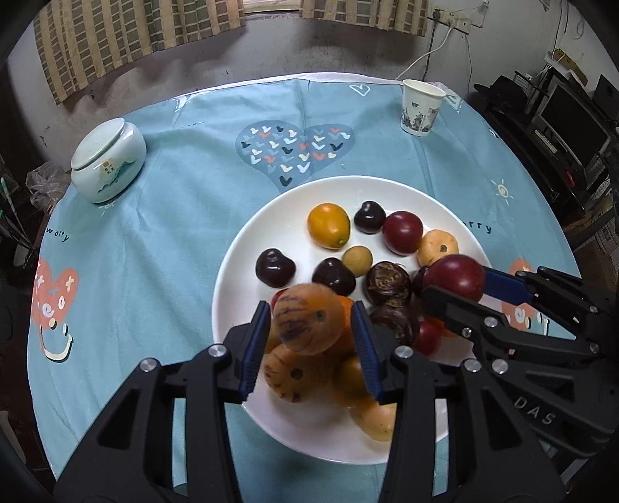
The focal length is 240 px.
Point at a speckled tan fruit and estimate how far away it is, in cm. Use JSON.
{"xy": [308, 313], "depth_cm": 10.8}
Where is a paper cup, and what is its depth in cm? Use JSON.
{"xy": [422, 100], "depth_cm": 27.5}
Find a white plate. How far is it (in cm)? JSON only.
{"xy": [319, 428], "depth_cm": 13.8}
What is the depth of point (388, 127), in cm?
33.4
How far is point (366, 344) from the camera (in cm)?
8.5
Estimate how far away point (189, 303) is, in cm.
19.2
